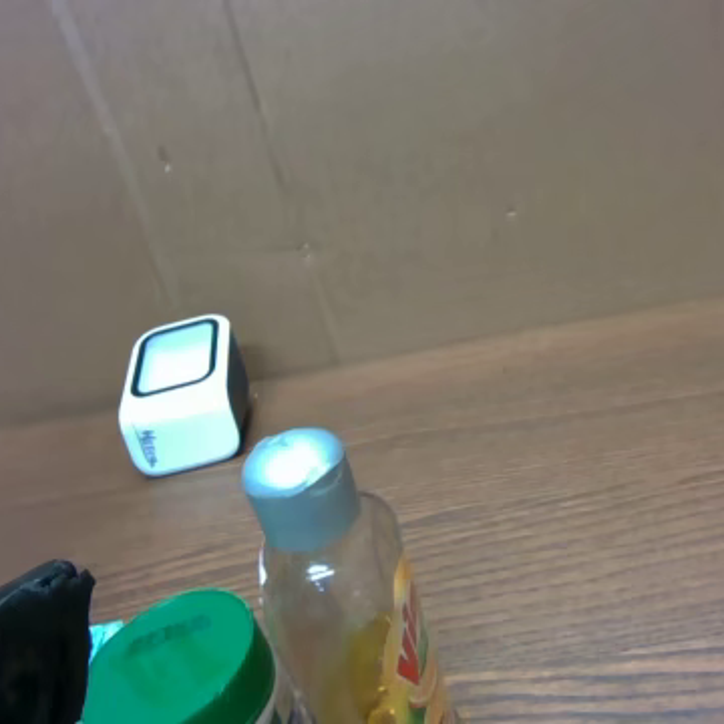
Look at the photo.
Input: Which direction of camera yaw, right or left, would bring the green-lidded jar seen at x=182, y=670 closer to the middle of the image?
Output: Left
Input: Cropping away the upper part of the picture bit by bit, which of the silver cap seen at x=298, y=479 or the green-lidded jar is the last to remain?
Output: The green-lidded jar
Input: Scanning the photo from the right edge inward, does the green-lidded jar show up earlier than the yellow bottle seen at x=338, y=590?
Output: No
